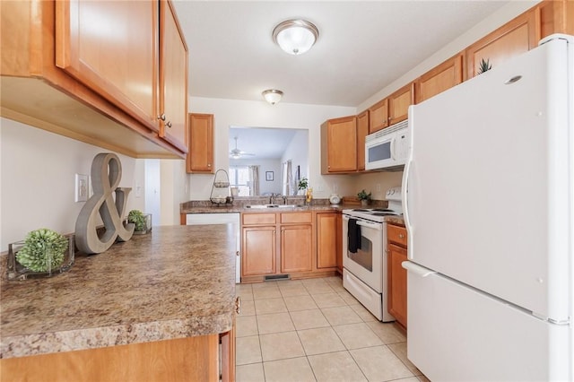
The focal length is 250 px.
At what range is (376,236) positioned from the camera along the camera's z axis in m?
2.17

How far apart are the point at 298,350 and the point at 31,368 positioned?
62.3 inches

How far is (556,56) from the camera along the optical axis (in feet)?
2.75

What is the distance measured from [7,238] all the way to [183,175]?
239 cm

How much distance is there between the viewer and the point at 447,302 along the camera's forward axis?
1.24m

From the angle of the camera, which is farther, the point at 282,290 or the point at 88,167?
the point at 282,290

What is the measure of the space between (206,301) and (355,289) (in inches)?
90.3

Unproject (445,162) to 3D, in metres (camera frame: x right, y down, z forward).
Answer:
(0.79, -0.14, 1.25)

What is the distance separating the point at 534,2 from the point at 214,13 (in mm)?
2097

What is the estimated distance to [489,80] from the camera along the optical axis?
3.44 ft

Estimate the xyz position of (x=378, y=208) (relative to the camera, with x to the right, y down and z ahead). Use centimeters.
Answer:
(110, 21, 302)

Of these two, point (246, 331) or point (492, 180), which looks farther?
point (246, 331)

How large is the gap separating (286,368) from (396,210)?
5.82 feet

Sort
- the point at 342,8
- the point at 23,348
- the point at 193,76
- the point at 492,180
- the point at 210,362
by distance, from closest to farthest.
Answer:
the point at 23,348 → the point at 210,362 → the point at 492,180 → the point at 342,8 → the point at 193,76

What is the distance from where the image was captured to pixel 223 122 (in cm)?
350

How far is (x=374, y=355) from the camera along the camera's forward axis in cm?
170

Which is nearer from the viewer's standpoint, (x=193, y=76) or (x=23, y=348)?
(x=23, y=348)

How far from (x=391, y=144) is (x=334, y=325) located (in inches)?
65.6

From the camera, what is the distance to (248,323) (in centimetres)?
211

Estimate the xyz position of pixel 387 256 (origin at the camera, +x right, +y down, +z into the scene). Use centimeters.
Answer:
(83, 54, 209)

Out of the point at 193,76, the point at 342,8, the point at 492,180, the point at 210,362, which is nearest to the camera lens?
the point at 210,362

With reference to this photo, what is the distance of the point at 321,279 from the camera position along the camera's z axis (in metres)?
3.13

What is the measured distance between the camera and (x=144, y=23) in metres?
0.87
